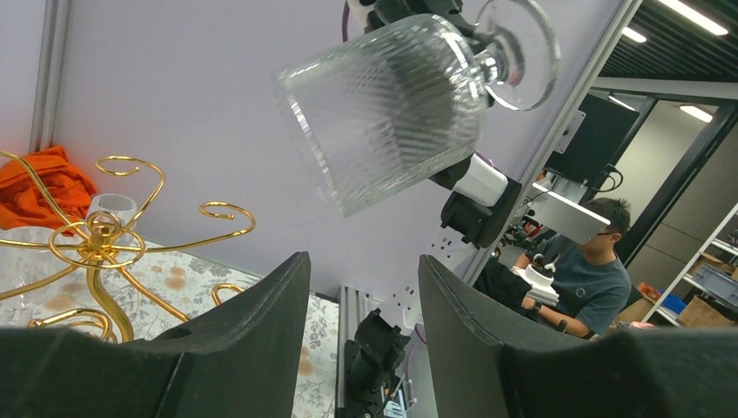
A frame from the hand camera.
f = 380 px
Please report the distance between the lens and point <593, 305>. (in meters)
1.780 meters
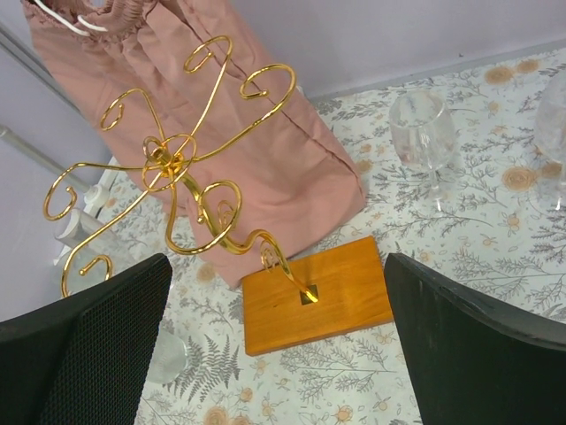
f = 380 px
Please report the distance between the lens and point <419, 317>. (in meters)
0.115 meters
